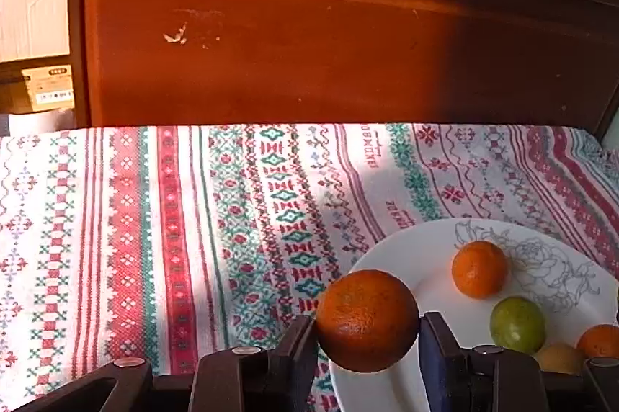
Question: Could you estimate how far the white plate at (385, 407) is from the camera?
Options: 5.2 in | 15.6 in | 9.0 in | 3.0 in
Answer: 9.0 in

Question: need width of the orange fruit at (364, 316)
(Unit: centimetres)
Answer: 2.8 cm.

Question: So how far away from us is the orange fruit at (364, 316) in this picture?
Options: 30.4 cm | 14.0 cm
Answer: 14.0 cm

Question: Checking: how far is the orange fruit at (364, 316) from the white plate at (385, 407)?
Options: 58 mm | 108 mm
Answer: 108 mm

